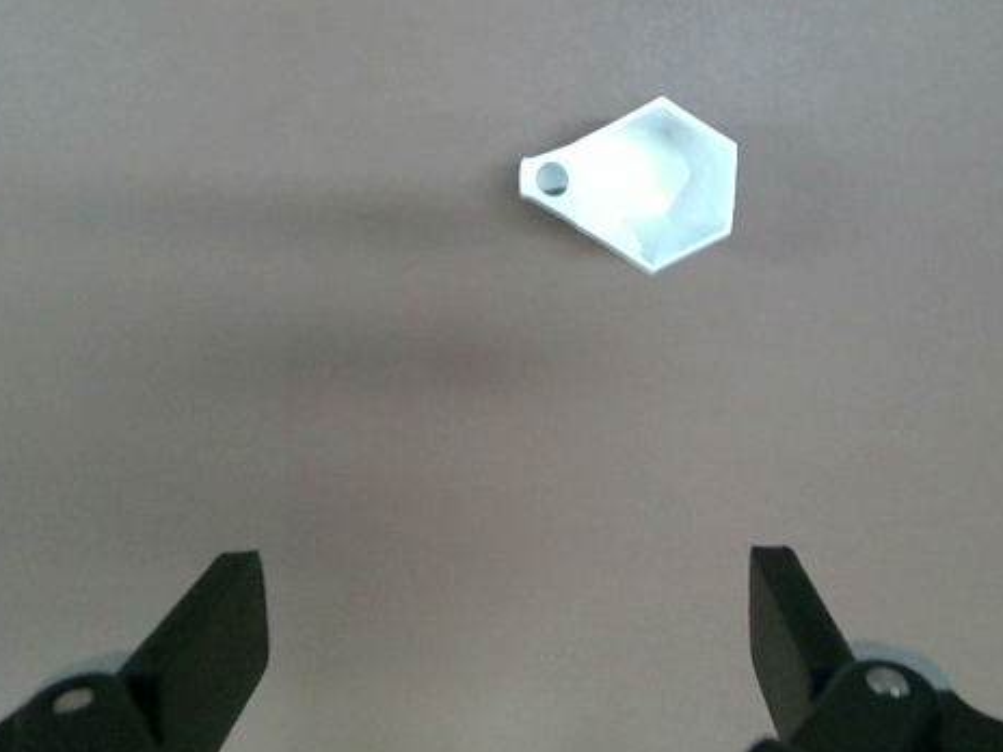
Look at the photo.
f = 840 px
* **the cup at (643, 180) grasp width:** 10 cm
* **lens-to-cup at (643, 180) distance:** 50 cm
